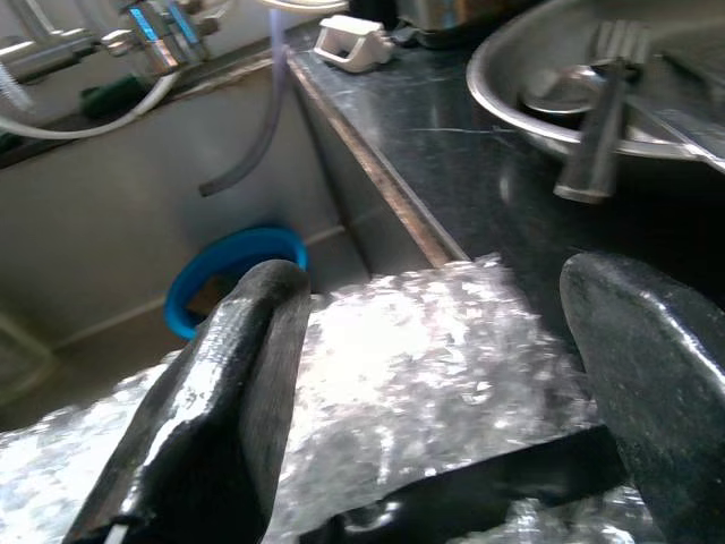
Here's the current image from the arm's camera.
<question>Is the surface at (544, 228) or is the bubble wrap sheet at (419, 375) the farther one from the camera?</question>
<answer>The surface at (544, 228)</answer>
<question>Work out how far the surface at (675, 432) is from the camera's viewpoint. Roughly is fine.</question>
<answer>66 mm</answer>
<question>How far does the surface at (646, 393) lie from the point of view of this shot? Roughly is fine.</question>
<answer>73 mm</answer>
<question>The surface at (282, 15) — depth? Roughly is fine.</question>
<answer>421 mm</answer>
<question>What's the z-distance of the surface at (232, 311) from the camera? Roughly is fine.</question>
<answer>73 mm</answer>
<question>Using depth, how far is the surface at (282, 15) from the bubble wrap sheet at (419, 375)? Roughly is fine.</question>
<answer>422 mm</answer>
<question>The surface at (483, 192) vs the surface at (203, 112), which is nearer the lens?</question>
<answer>The surface at (483, 192)</answer>
